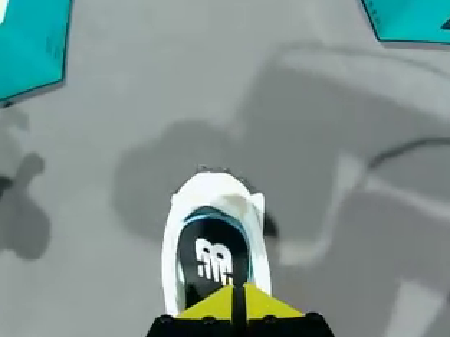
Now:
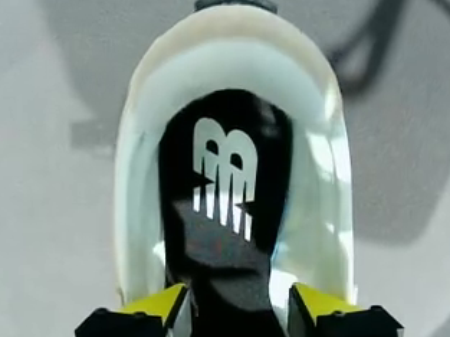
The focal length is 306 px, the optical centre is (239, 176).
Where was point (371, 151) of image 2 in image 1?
[303, 235]
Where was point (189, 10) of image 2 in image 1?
[192, 163]
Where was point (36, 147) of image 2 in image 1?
[105, 237]
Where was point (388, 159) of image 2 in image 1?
[316, 238]
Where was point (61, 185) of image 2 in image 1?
[119, 260]
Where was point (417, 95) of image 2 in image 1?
[332, 196]
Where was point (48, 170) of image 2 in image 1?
[111, 251]
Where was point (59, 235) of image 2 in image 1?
[115, 291]
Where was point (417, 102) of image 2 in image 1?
[332, 200]
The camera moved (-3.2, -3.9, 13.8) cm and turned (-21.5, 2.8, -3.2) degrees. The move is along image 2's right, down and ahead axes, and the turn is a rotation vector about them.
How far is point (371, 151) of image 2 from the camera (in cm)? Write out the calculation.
In image 1: (303, 235)
Lens distortion: too large to triangulate
Depth by eye ≈ 18.3 cm
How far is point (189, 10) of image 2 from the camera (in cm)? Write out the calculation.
In image 1: (192, 163)
Lens distortion: too large to triangulate
Depth by eye ≈ 15.3 cm
